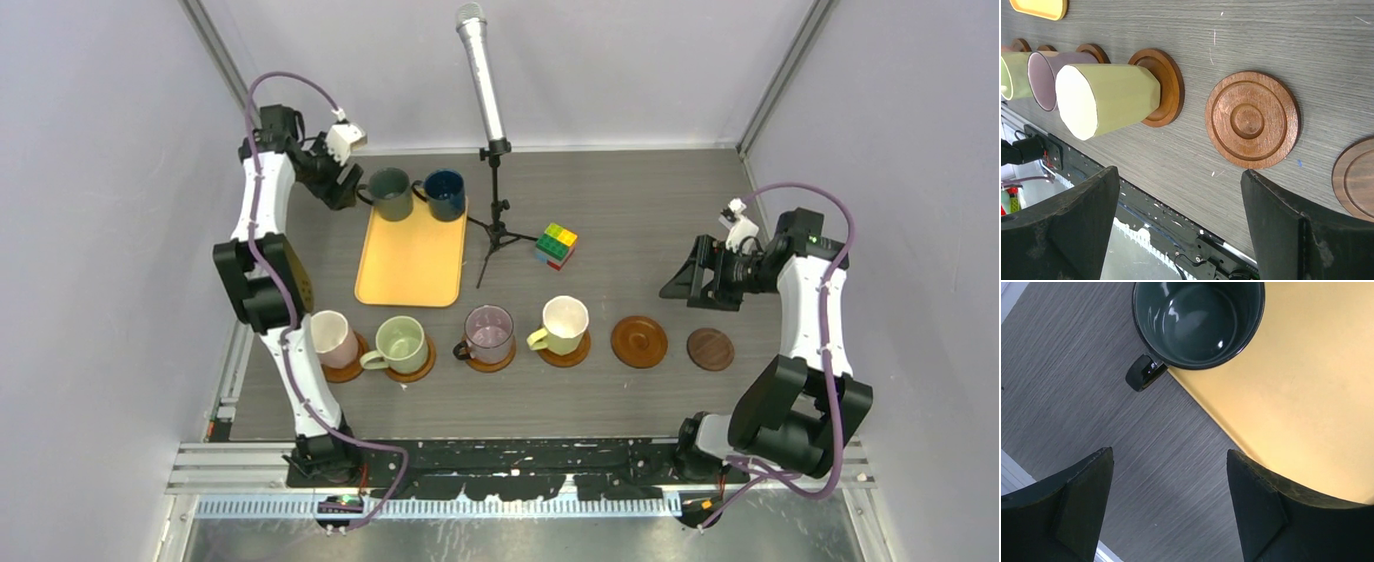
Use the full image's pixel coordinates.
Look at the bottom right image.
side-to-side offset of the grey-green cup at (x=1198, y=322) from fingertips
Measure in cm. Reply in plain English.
I'd say 2.7 centimetres to the right.
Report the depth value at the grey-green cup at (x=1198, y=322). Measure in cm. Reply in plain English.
Roughly 25.0 centimetres.
